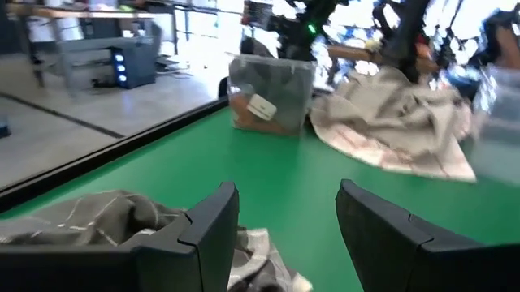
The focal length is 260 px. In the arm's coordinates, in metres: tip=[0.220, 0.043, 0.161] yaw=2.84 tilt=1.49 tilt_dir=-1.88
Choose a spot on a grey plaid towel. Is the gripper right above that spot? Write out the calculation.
Grey plaid towel: at (81, 219)
Spot straight below the gripper: below the picture
Error right in the picture ≈ -0.136 m
Error up in the picture ≈ 0.059 m
Picture right, in the arm's axes = (cos(yaw), sin(yaw)) = (cos(2.84), sin(2.84)) = (-0.955, 0.297)
Picture up, in the arm's axes = (-sin(yaw), cos(yaw)) = (-0.297, -0.955)
Move = error right × picture right + error up × picture up = -0.136 × (-0.955, 0.297) + 0.059 × (-0.297, -0.955) = (0.112, -0.097) m
New position = tip + move = (0.220, 0.043) + (0.112, -0.097) = (0.332, -0.054) m
Distance to move = √(0.112² + (-0.097)²) = 0.148 m
Lined up (within 0.02 m)? 0.148 ≥ 0.02, so no
